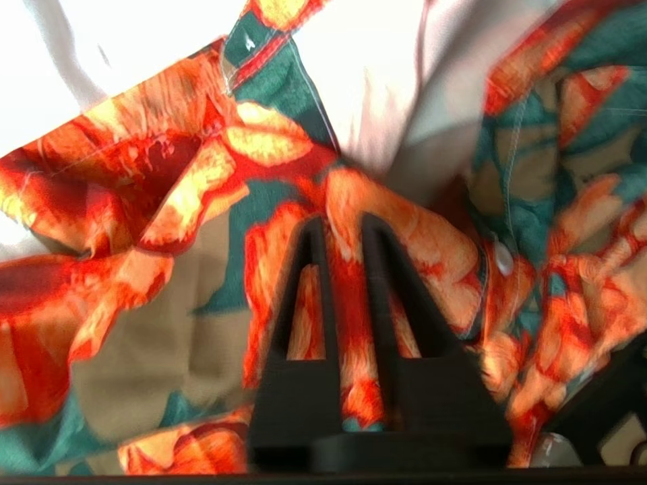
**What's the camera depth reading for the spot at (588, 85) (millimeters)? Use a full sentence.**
Relative to the camera, the spot at (588, 85) sits at a depth of 182 millimetres.

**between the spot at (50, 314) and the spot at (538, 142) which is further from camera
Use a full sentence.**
Of the pair the spot at (50, 314) and the spot at (538, 142), the one farther out is the spot at (538, 142).

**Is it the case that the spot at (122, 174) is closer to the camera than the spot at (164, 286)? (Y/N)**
N

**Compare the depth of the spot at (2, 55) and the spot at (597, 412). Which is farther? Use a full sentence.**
Out of the spot at (2, 55) and the spot at (597, 412), the one further from the camera is the spot at (597, 412).

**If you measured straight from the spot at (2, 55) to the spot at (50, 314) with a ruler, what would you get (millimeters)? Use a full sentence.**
The real-world distance between the spot at (2, 55) and the spot at (50, 314) is approximately 109 millimetres.

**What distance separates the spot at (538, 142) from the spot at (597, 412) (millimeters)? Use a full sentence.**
The distance from the spot at (538, 142) to the spot at (597, 412) is 280 millimetres.

